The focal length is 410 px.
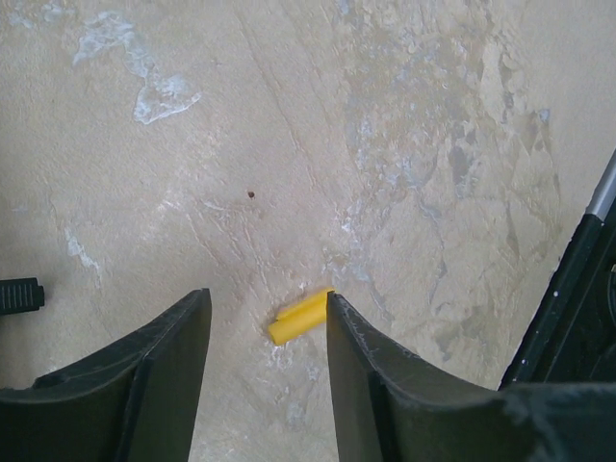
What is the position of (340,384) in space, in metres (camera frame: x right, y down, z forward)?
(0.008, 0.040, 0.109)

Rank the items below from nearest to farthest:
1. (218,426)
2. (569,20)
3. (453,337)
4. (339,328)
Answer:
1. (339,328)
2. (218,426)
3. (453,337)
4. (569,20)

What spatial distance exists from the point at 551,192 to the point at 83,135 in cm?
27.4

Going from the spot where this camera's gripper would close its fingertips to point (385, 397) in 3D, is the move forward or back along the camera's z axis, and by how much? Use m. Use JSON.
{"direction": "back", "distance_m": 0.083}

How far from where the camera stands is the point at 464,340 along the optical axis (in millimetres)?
243

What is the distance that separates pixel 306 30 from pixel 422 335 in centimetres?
17.8

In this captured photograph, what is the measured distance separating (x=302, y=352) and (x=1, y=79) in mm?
187

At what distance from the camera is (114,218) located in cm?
18.4

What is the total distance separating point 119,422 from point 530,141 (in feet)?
0.918

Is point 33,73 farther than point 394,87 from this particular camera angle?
No

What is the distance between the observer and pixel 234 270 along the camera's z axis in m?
0.201

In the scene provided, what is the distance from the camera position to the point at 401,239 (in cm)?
23.3

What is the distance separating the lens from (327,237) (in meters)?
0.218

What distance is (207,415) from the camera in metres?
0.192

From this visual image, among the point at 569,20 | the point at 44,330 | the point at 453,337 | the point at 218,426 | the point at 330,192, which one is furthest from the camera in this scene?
the point at 569,20

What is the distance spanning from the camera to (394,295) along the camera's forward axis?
0.229 m

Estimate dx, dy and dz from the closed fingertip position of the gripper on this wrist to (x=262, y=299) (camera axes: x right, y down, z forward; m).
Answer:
(-0.008, 0.009, 0.057)

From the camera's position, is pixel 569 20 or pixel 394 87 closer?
pixel 394 87

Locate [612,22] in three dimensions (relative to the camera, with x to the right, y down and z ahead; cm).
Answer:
(21.4, -14.7, 30.0)

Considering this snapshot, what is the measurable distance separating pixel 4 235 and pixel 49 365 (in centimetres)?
5.9

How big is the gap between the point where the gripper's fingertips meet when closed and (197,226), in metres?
0.068

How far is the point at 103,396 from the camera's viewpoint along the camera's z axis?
6.2cm

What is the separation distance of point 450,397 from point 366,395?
0.63 inches

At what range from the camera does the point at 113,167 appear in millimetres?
185

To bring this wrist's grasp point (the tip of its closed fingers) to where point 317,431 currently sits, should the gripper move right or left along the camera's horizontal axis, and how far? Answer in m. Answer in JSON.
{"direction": "right", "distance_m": 0.020}

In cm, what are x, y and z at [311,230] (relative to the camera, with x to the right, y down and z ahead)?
(0.1, 0.0, 21.5)

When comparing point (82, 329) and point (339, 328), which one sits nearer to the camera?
point (339, 328)
